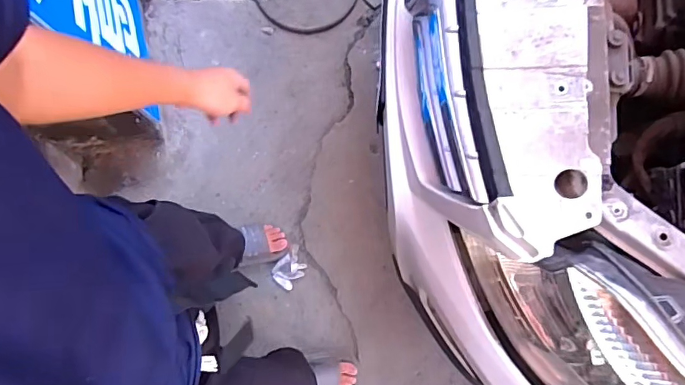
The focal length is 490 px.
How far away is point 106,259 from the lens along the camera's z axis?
1.184ft

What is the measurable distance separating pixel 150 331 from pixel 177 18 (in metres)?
1.392

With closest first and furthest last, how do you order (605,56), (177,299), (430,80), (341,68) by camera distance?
(177,299) → (605,56) → (430,80) → (341,68)

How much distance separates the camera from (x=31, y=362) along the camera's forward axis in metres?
0.259

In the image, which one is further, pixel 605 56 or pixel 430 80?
pixel 430 80

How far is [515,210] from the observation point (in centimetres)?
67.0

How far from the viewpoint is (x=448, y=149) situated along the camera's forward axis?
793mm

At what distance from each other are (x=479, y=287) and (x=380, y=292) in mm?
596

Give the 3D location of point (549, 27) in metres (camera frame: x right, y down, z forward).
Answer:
(0.283, -0.229, 0.700)

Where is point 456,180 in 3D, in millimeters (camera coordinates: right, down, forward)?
(175, -18, 775)

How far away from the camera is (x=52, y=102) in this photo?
0.467 metres

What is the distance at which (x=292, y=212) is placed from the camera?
1486 mm

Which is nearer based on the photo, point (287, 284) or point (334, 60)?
point (287, 284)

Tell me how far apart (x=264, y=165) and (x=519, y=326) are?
920 millimetres

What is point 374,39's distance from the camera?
1585 millimetres

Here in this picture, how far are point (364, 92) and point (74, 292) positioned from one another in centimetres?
133.3

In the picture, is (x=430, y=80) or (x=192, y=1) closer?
(x=430, y=80)

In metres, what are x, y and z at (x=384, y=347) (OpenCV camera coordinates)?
(0.119, 0.446, 1.420)

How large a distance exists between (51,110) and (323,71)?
3.822ft

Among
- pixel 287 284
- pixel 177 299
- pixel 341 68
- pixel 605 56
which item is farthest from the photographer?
pixel 341 68

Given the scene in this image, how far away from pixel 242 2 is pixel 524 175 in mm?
1245

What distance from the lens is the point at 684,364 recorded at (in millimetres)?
604

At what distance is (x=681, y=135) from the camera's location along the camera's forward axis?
82.4cm
